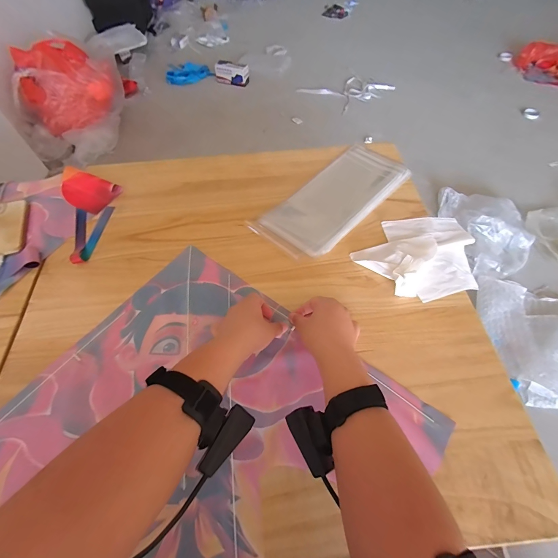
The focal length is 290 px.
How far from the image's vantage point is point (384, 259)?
543mm

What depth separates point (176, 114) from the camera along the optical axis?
165.8 cm

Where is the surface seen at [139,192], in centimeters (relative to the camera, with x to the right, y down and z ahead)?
(-32.0, -19.8, 67.3)

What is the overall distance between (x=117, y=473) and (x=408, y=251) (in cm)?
51.7

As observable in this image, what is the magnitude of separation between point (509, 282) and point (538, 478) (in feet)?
2.800

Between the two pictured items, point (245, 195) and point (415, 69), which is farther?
point (415, 69)

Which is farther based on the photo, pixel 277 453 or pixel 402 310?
pixel 402 310

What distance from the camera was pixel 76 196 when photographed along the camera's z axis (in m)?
0.657

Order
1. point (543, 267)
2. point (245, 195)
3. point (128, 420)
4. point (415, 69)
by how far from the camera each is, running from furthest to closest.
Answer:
point (415, 69) → point (543, 267) → point (245, 195) → point (128, 420)

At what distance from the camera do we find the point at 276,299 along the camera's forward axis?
20.21 inches

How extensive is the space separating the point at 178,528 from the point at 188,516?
14 mm

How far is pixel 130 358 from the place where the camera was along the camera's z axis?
0.465m

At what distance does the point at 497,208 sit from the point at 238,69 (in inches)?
64.02

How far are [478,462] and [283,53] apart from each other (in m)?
2.488

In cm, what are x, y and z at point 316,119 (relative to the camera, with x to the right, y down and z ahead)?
(21.6, -91.1, 167.8)

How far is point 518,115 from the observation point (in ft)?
5.039

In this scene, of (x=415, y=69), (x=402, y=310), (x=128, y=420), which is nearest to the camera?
(x=128, y=420)

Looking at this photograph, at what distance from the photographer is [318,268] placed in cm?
54.1

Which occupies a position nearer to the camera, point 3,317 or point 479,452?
point 479,452

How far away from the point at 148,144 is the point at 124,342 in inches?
53.83

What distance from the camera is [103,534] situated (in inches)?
7.82

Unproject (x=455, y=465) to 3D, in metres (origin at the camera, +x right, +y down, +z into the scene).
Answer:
(0.228, 0.241, 0.379)

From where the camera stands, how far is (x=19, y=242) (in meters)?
0.579
